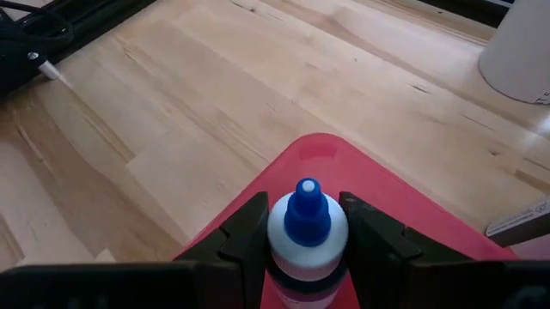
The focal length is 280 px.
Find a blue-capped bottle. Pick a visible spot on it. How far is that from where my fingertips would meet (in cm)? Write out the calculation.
Where the fingertips would meet: at (307, 203), depth ≈ 10.9 cm
Blue-capped bottle: at (306, 221), depth ≈ 7.9 cm
Ahead = object depth - fingertip depth = 7.9 - 10.9 = -3.0 cm
Right of the fingertips ≈ -0.3 cm
Down from the fingertips ≈ 0.0 cm
Straight-line distance = sqrt(ahead^2 + right^2 + down^2) = sqrt((-3.0)^2 + (-0.3)^2 + 0.0^2) = 3.0 cm
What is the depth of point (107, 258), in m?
0.190
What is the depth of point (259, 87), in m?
0.252
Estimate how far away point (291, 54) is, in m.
0.269
